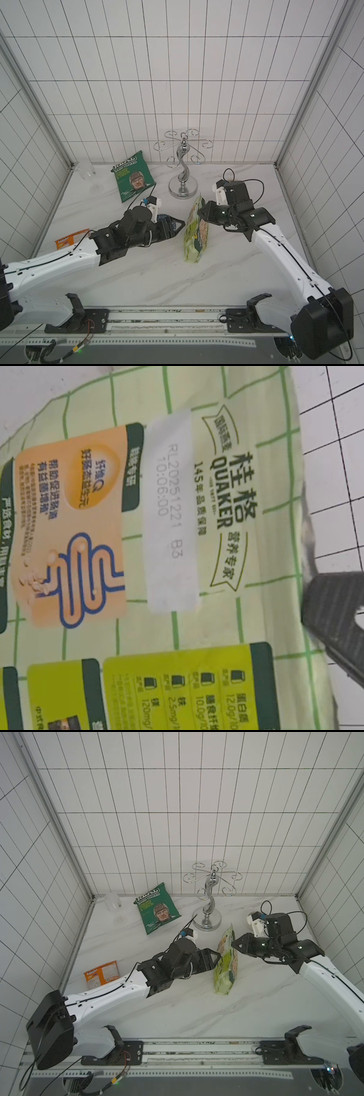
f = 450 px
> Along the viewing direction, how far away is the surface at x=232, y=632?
0.138 m
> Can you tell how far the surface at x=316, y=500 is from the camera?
0.637 m
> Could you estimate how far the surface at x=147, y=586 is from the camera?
0.152 m
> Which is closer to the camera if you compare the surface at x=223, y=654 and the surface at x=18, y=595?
The surface at x=223, y=654
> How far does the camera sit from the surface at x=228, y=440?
0.154 m
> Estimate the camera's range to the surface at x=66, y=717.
0.152 m
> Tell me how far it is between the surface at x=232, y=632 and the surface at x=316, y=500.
0.531 m
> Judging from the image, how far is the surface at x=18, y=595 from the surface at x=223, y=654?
0.086 m
